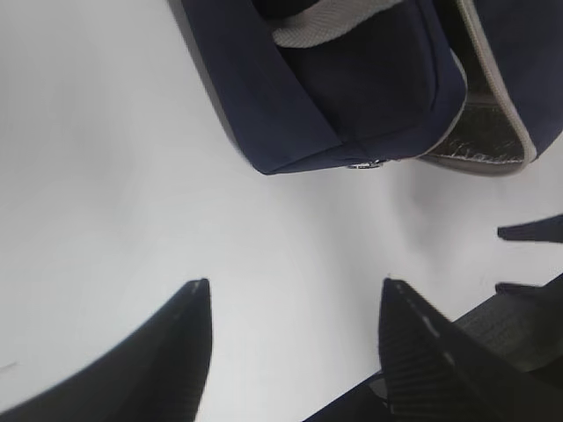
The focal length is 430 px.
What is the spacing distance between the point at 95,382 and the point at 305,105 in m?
0.194

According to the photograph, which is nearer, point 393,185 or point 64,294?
point 64,294

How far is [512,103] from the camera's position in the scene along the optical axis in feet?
0.729

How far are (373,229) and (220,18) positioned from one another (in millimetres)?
221

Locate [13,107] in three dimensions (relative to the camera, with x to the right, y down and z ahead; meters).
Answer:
(-0.171, -0.057, 0.279)

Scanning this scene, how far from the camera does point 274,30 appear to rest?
8.90 inches

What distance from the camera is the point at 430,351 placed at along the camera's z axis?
8.4 centimetres

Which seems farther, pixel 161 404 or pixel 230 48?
pixel 230 48

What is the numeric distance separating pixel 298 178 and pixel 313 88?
5.14 inches

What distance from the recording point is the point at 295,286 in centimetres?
35.9

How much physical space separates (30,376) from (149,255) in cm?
10.6

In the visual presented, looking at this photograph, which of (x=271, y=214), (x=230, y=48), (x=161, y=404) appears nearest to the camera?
(x=161, y=404)

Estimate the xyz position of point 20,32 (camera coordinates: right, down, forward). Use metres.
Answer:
(-0.167, -0.106, 0.280)

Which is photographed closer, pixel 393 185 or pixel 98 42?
pixel 98 42

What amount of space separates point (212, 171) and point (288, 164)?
6.3 centimetres

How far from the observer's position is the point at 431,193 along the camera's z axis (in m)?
0.413

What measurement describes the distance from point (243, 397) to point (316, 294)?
0.325 ft

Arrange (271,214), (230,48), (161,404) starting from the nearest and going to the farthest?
(161,404) → (230,48) → (271,214)

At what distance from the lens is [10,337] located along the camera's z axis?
0.922 feet

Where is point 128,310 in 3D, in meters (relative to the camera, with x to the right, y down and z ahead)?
(-0.108, 0.081, 0.309)

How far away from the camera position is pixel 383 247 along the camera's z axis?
39.3 cm

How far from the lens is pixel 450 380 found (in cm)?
7.4

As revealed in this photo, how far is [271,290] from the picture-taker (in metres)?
0.351
